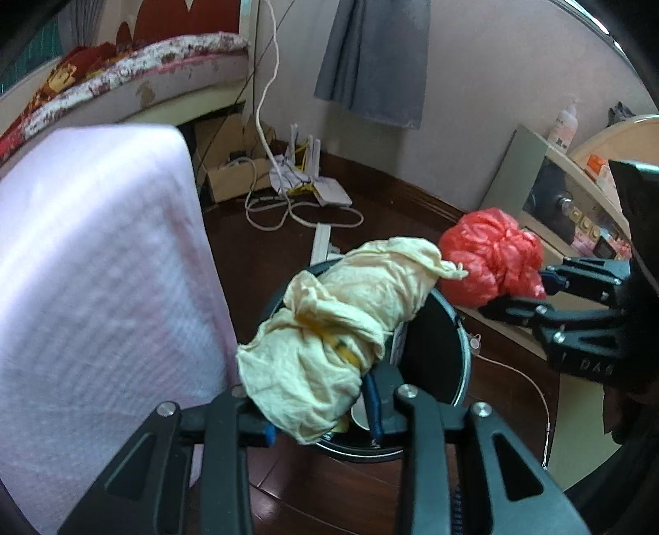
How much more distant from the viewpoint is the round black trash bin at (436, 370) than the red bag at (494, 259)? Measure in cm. Approx. 17.5 cm.
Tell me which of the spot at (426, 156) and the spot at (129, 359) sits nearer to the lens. The spot at (129, 359).
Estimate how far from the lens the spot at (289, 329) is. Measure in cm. Approx. 9.2 cm.
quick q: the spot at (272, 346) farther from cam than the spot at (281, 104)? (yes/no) No.
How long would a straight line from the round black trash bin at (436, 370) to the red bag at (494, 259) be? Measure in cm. Approx. 22.7 cm.
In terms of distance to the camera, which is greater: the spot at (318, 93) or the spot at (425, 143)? The spot at (425, 143).
